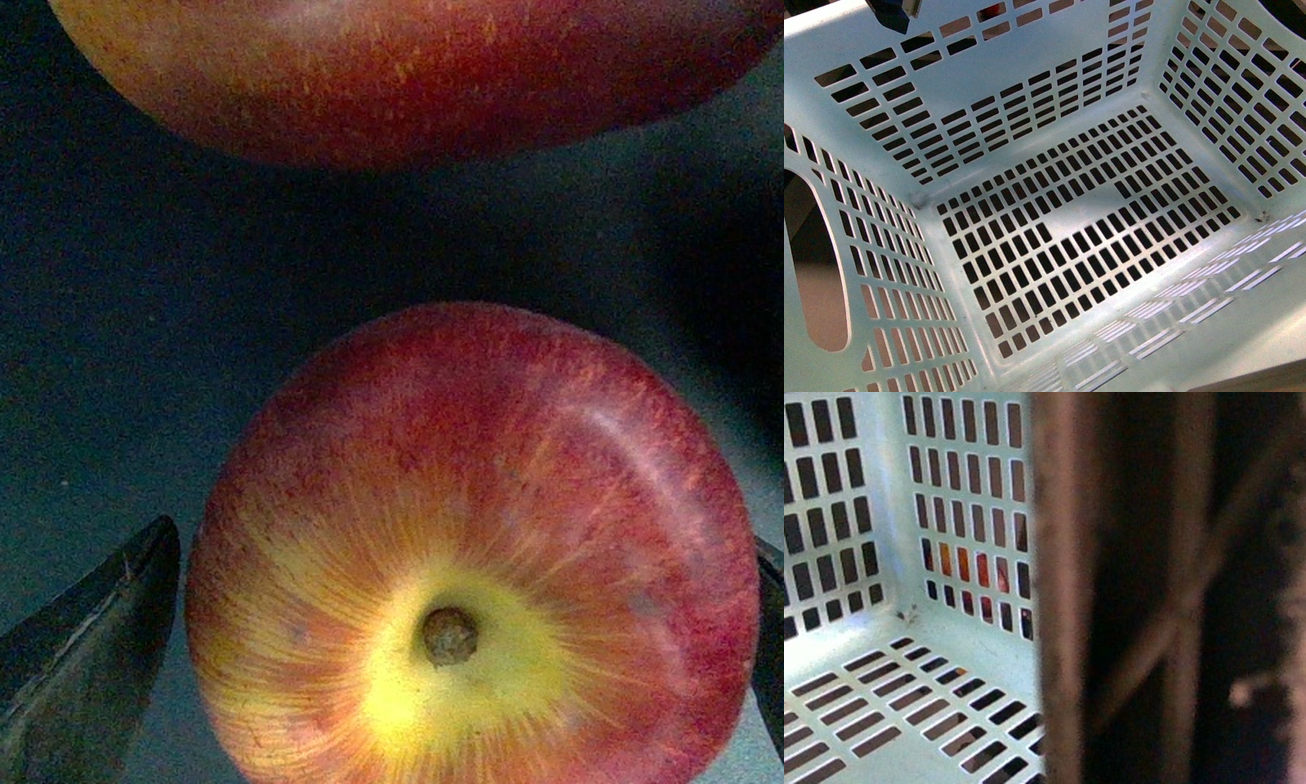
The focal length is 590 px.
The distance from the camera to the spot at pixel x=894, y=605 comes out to 36.9 cm.
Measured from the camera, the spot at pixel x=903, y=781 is 26.6 cm away.
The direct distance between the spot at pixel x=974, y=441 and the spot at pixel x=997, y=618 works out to 9.4 cm.
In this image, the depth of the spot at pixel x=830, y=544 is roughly 33.0 cm.
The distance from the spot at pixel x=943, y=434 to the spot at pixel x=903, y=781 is 16.7 cm.
